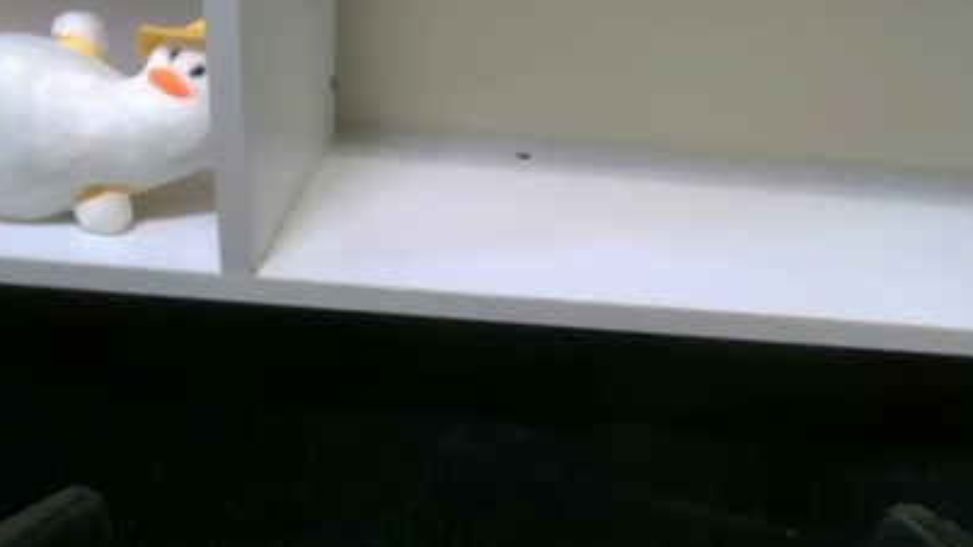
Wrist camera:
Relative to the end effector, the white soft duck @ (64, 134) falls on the left.
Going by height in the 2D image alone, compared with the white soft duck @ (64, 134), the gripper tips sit lower.
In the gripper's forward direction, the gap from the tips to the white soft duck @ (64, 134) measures 10 inches.
